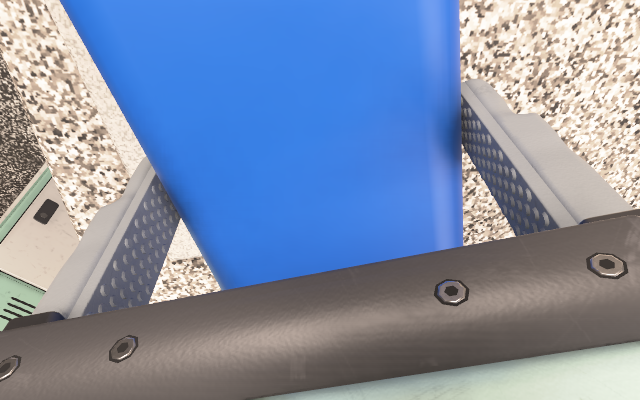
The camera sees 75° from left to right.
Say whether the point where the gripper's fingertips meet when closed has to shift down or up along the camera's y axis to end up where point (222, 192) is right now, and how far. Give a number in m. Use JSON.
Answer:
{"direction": "down", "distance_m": 0.019}

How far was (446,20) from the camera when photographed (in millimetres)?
105

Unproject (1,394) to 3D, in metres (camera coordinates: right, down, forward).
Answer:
(-0.048, 0.030, 0.064)

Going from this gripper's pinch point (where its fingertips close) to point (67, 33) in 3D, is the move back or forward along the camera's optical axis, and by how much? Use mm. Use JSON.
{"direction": "forward", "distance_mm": 79}

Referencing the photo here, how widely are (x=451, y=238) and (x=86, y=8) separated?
128 millimetres

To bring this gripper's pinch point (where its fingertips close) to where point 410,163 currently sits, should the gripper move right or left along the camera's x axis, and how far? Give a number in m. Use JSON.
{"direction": "right", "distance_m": 0.030}

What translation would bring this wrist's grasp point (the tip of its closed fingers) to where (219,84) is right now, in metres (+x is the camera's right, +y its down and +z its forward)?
(-0.023, -0.009, -0.043)

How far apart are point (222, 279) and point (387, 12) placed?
0.349ft

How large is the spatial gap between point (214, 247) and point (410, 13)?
95 mm

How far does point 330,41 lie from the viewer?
10.4 centimetres

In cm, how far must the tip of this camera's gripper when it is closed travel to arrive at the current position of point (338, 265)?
4.6

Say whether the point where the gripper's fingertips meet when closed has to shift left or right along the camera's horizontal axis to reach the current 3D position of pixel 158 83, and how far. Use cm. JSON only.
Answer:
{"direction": "left", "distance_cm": 3.8}

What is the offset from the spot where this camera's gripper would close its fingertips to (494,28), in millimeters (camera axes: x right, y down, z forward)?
(110, -85, 107)

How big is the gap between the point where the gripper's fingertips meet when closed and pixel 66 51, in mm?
188

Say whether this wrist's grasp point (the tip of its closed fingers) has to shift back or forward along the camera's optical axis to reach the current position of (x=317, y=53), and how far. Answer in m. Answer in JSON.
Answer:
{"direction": "back", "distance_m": 0.046}

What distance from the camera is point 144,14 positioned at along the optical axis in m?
0.10

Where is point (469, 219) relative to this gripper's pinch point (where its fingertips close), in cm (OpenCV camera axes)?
(12.8, 3.7, 20.1)

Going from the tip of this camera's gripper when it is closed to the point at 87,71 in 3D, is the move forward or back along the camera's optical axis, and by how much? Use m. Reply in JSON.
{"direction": "forward", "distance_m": 0.093}

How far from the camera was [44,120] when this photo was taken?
0.893ft

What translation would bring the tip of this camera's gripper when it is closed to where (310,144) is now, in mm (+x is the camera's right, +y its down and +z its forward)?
(0, 5, -30)
